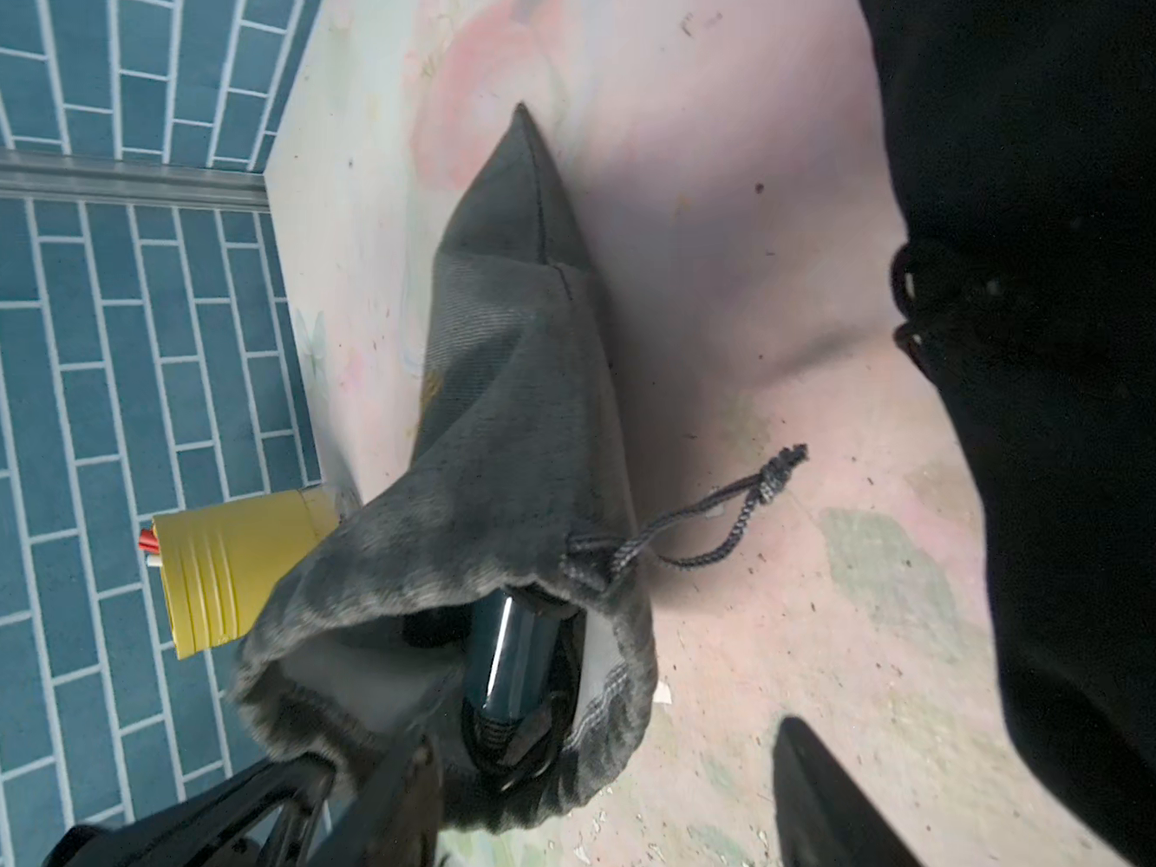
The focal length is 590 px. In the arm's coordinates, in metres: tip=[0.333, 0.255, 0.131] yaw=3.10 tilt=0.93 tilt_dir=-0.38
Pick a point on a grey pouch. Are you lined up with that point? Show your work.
Grey pouch: at (506, 511)
Going straight down, the gripper lands at: (921, 548)
Gap right in the image ≈ -0.068 m
Gap up in the image ≈ 0.011 m
Image right, in the arm's axes = (cos(yaw), sin(yaw)) = (cos(3.10), sin(3.10)) = (-0.999, 0.042)
Image up, in the arm's axes = (-sin(yaw), cos(yaw)) = (-0.042, -0.999)
Move = gap right × image right + gap up × image up = -0.068 × (-0.999, 0.042) + 0.011 × (-0.042, -0.999) = (0.067, -0.014) m
Goal = tip + move = (0.333, 0.255) + (0.067, -0.014) = (0.400, 0.241) m
Distance to move = √(0.067² + (-0.014)²) = 0.068 m
Lined up (within 0.02 m)? 0.068 ≥ 0.02, so no
